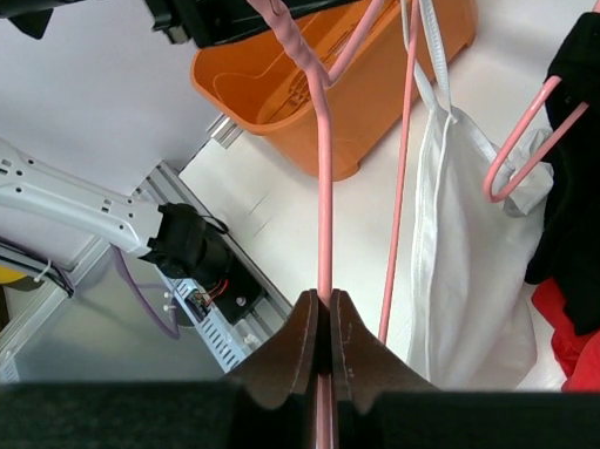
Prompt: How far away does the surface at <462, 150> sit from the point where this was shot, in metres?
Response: I'd estimate 0.308 metres.

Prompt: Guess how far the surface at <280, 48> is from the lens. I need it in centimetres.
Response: About 76.0 centimetres.

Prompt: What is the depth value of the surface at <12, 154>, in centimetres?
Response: Estimated at 49.4 centimetres.

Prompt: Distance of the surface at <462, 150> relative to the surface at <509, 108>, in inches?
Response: About 13.0 inches.

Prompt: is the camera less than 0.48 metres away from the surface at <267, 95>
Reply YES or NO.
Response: NO

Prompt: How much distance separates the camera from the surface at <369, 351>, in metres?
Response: About 0.091 metres.

